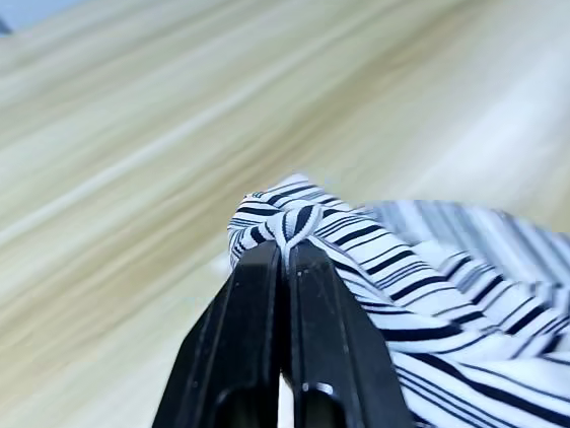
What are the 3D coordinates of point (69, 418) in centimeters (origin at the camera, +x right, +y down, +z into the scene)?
(-11.2, 10.6, 15.6)

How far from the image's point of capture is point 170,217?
237 millimetres

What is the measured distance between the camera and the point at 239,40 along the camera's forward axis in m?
0.420

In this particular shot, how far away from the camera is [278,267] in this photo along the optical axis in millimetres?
77

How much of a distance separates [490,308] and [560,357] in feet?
0.102

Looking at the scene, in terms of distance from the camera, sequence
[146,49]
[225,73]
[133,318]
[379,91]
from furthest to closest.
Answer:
[146,49], [225,73], [379,91], [133,318]

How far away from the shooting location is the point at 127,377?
165 millimetres

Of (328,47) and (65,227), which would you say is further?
(328,47)

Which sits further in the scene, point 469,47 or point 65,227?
point 469,47

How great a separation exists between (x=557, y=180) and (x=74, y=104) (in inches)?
18.58

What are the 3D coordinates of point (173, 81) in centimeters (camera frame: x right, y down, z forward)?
(-12.9, -15.4, 37.4)

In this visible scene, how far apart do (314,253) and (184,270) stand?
14.6 cm

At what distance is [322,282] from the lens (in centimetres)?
6.9

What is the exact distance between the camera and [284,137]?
0.279 metres

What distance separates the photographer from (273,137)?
281mm

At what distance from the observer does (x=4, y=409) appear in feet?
0.536

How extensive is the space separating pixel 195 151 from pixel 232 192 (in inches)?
2.73

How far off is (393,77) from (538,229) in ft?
0.674

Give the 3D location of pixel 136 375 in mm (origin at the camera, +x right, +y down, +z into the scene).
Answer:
(-81, 88, 165)

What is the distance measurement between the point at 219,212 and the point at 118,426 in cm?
14.0

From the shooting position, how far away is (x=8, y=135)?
0.354m

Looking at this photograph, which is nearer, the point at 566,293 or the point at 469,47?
the point at 566,293

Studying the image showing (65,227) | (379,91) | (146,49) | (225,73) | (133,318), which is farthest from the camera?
(146,49)
